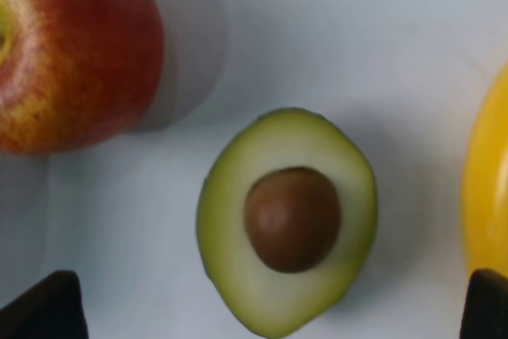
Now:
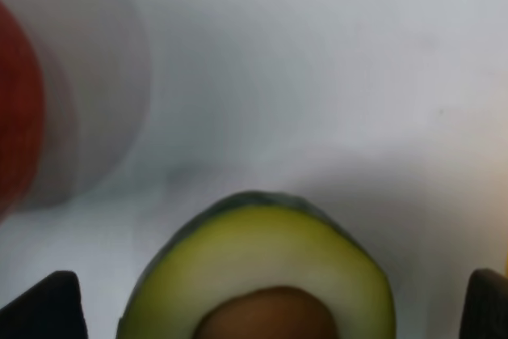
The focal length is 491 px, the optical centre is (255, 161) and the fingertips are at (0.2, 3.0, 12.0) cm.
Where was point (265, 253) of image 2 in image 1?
[294, 143]
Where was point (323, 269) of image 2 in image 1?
[330, 157]
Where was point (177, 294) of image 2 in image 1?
[240, 165]
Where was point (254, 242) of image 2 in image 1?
[288, 134]
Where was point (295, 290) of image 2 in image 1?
[313, 169]
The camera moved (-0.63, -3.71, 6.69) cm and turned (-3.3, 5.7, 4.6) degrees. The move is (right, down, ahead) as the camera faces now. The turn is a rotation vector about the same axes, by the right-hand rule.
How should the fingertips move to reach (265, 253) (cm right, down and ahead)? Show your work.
Match in image 1: (294, 143)
Lens distortion: small
With the camera's turn undone = (294, 143) rotated by (3.3, -5.7, -4.6) degrees = (242, 114)
Shift in y = 114 − 253 = -139 px
Pixels from centre = 114 − 161 = -47 px
Depth = (focal length × move down − pixels from centre × move ahead) ÷ shift = (491 × (-3.71) − (-47) × 6.69) ÷ (-139) = (-1821.61 − (-314.43)) ÷ (-139) = -1507.18 ÷ (-139) = 10.8 cm
Right of the camera = (x − centre x) × depth ÷ focal length = (265 − 255) × 10.8 ÷ 491 = 0.2 cm
Down from the camera = (y − centre y) × depth ÷ focal length = (253 − 161) × 10.8 ÷ 491 = 2.0 cm
Offset = (right, down, depth) − fingertips = (0.2, 2.0, 10.8) − (0.2, 3.0, 12.0) = (0.0, -1.0, -1.2) cm
Would the fingertips close on that exact spot? maybe
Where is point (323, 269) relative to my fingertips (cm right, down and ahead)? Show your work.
Match in image 1: (330, 157)
Lens distortion: small
With the camera's turn undone = (330, 157) rotated by (3.3, -5.7, -4.6) degrees = (279, 125)
Shift in y = 125 − 269 = -144 px
Pixels from centre = 125 − 161 = -36 px
Depth = (focal length × move down − pixels from centre × move ahead) ÷ shift = (491 × (-3.71) − (-36) × 6.69) ÷ (-144) = (-1821.61 − (-240.84)) ÷ (-144) = -1580.77 ÷ (-144) = 11.0 cm
Right of the camera = (x − centre x) × depth ÷ focal length = (323 − 255) × 11.0 ÷ 491 = 1.5 cm
Down from the camera = (y − centre y) × depth ÷ focal length = (269 − 161) × 11.0 ÷ 491 = 2.4 cm
Offset = (right, down, depth) − fingertips = (1.5, 2.4, 11.0) − (0.2, 3.0, 12.0) = (1.3, -0.6, -1.0) cm
Would the fingertips close on that exact spot? yes
